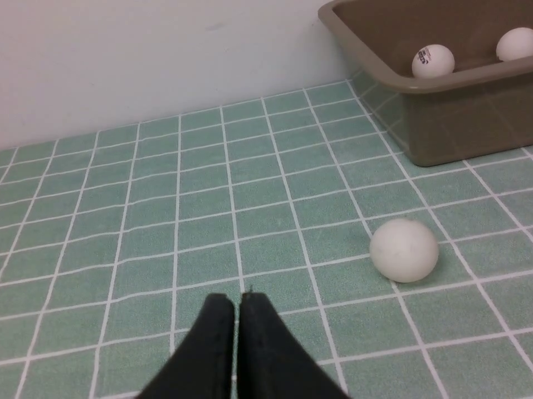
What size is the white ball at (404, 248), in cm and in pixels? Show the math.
Physical size ≈ 3.9 cm
Edges: (404, 218), (404, 282)
Size in pixels = 282 − 218 = 64 px
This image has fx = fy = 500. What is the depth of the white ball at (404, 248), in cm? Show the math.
Distance = focal length × physical size ÷ size in pixels = 500 × 3.9 ÷ 64 = 30.5 cm
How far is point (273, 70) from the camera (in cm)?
54.2
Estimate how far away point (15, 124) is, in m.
0.55
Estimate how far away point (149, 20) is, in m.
0.50
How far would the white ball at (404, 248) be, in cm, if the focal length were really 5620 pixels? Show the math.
Distance = focal length × physical size ÷ size in pixels = 5620 × 3.9 ÷ 64 = 342.5 cm
